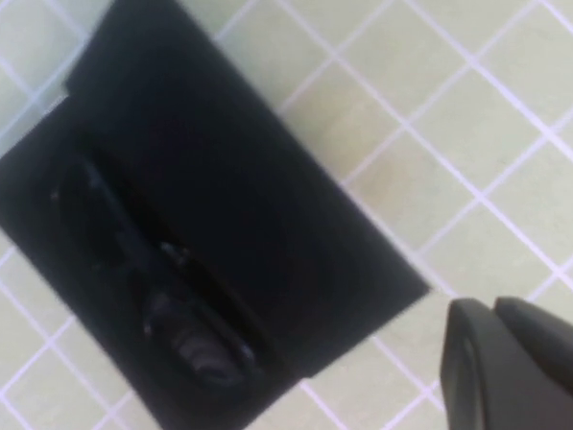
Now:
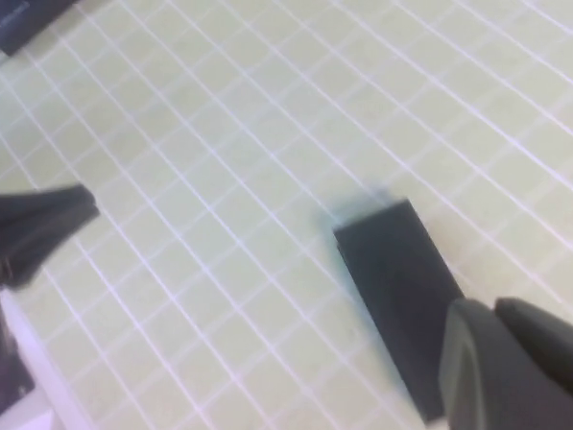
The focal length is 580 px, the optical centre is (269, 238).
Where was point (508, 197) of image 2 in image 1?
[303, 39]
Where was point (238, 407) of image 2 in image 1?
out of view
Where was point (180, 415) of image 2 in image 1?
out of view
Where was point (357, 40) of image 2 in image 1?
out of view
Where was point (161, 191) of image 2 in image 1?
out of view
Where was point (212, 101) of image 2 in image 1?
out of view
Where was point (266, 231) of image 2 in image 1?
out of view
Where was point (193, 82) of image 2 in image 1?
out of view
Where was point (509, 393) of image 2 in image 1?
on the gripper
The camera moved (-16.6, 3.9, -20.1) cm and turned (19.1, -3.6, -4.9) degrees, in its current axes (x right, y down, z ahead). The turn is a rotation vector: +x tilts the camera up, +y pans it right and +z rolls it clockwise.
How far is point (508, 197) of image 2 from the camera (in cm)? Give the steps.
Match in image 1: (303, 39)
Lens distortion: small
With the camera's turn undone = (303, 39) rotated by (-19.1, 3.6, 4.9) degrees = (345, 244)
Parallax in x = 345 - 508 = -163 px
Pixels from centre = 345 - 269 = 76 px
Depth = (focal length * move right - pixels from centre * move ahead) / parallax = (580 * (-16.6) - 76 * (-20.1)) / (-163) = (-9628 - (-1527.6)) / (-163) = -8100.4 / (-163) = 49.7 cm
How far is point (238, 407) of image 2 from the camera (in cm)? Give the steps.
Match in image 1: out of view, so can't triangulate
Depth ≈ 49.4 cm
